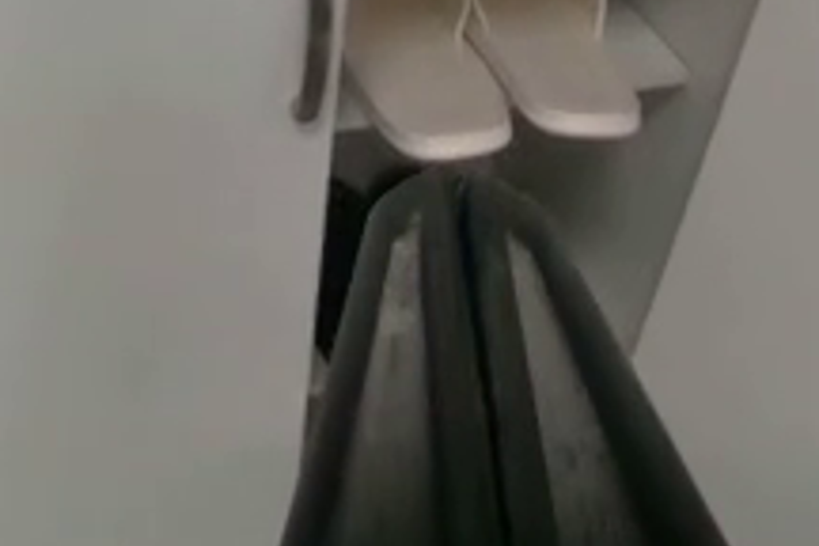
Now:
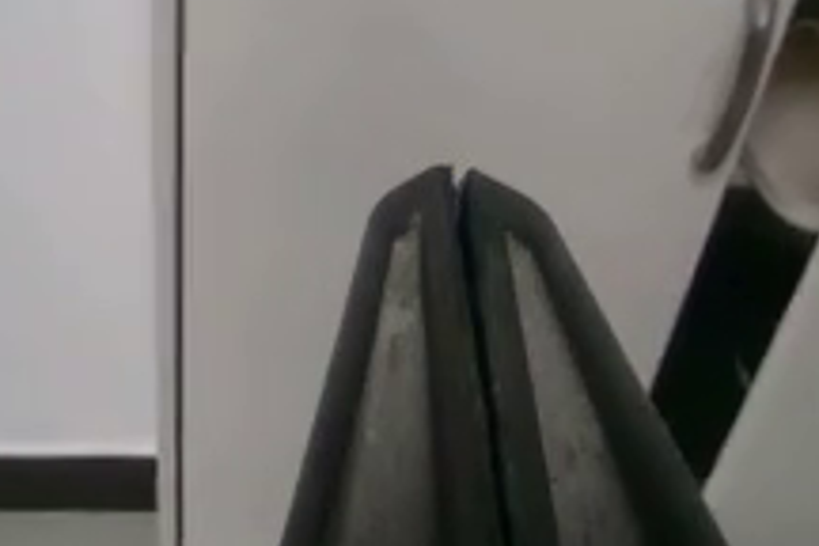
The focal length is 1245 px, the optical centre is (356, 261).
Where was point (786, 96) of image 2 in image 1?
[391, 33]
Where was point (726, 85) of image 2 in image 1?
[303, 32]
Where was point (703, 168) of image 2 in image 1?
[303, 118]
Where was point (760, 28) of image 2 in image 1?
out of view
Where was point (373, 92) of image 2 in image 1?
out of view
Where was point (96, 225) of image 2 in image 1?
out of view
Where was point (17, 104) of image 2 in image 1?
out of view
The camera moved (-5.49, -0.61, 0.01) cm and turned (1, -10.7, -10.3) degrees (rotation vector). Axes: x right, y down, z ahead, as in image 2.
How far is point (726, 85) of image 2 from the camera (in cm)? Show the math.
Same point in image 1: (303, 32)
Lens distortion: small
Without the rotation = (303, 32) rotated by (-1, 10.7, 10.3) degrees = (576, 67)
Disparity in x = 576 - 726 = -150 px
Pixels from centre = 576 - 356 = 220 px
Depth = (focal length × move right - pixels from centre × move ahead) / disparity = (1245 × (-5.49) - 220 × 0.01) / (-150) = (-6835.05 - 2.2) / (-150) = -6837.25 / (-150) = 45.6 cm
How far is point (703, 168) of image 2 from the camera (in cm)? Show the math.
Same point in image 1: (303, 118)
Lens distortion: small
Without the rotation = (303, 118) rotated by (-1, 10.7, 10.3) degrees = (560, 152)
Disparity in x = 560 - 703 = -143 px
Pixels from centre = 560 - 356 = 204 px
Depth = (focal length × move right - pixels from centre × move ahead) / disparity = (1245 × (-5.49) - 204 × 0.01) / (-143) = (-6835.05 - 2.04) / (-143) = -6837.09 / (-143) = 47.8 cm
